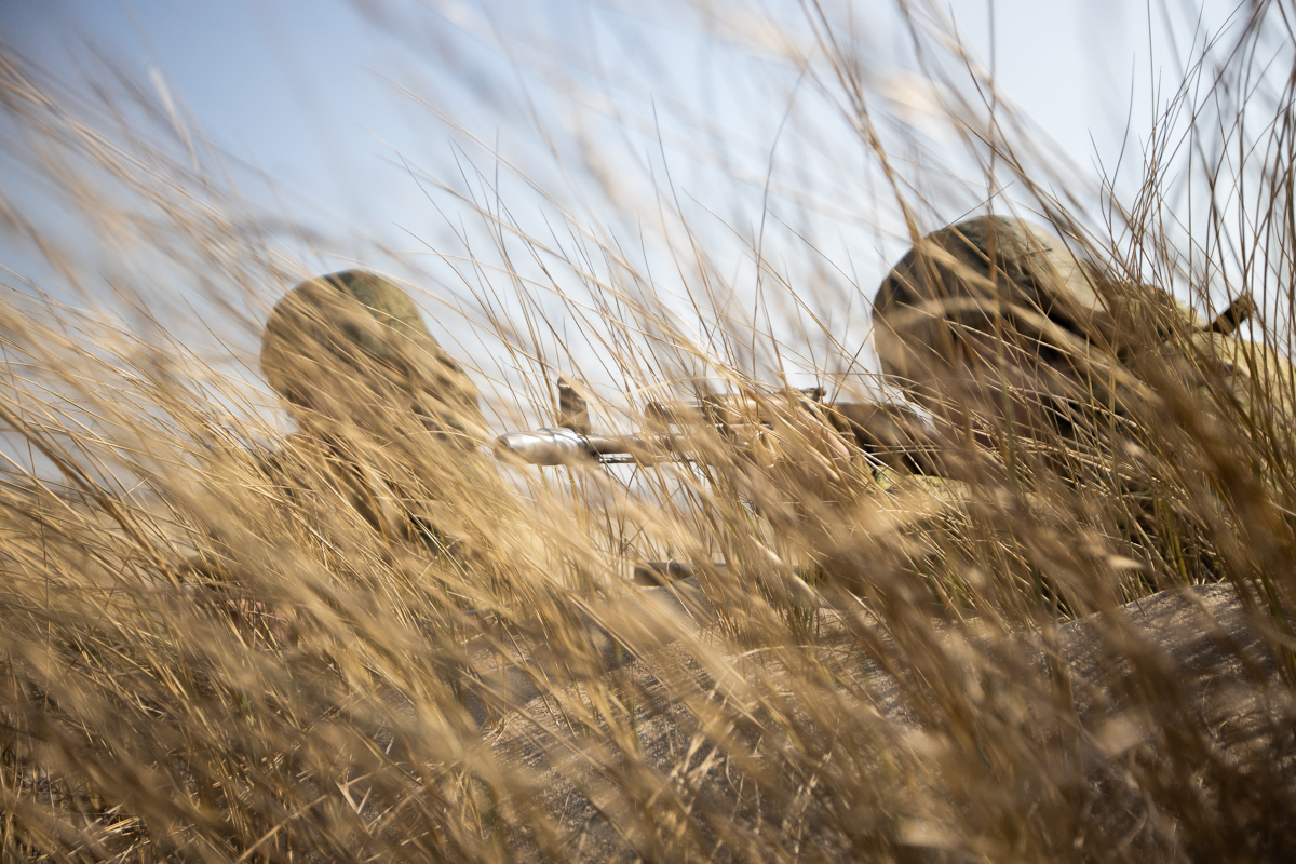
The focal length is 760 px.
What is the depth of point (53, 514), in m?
0.977
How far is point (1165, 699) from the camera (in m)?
0.545
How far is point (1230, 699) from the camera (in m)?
0.656
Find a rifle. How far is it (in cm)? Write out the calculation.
Position in the image: (732, 426)
Edge pixels: (495, 441), (927, 429)
Apparent span = √((927 - 495)² + (441 - 429)²) = 432 px
Actual span ≈ 55.1 cm
Distance = focal length · actual span / apparent span = 760 · 55.1 / 432 = 96.9 cm
